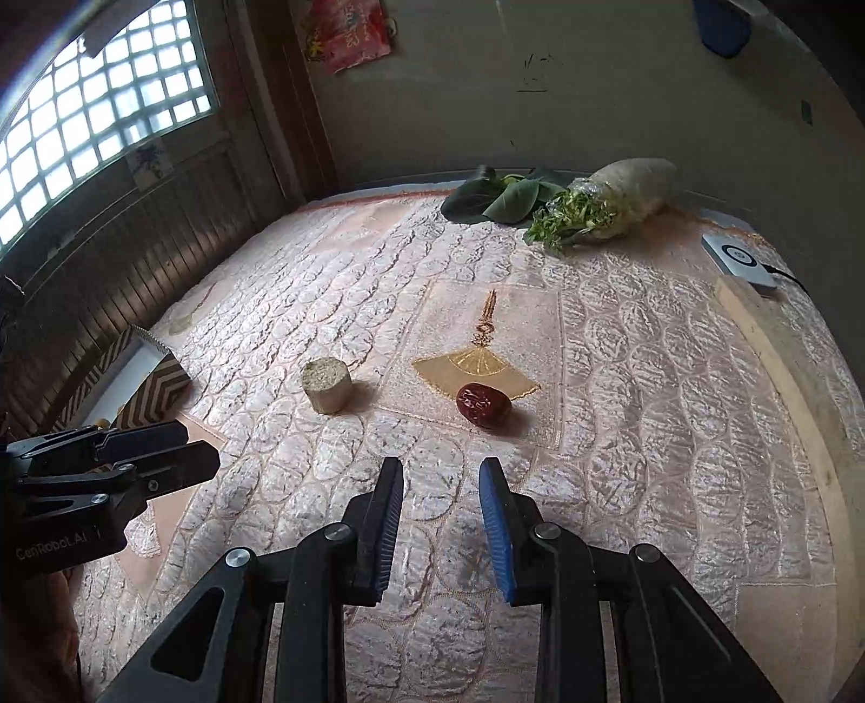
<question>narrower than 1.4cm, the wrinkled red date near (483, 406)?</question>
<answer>no</answer>
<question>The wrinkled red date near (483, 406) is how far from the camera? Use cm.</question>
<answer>roughly 15.5cm</answer>
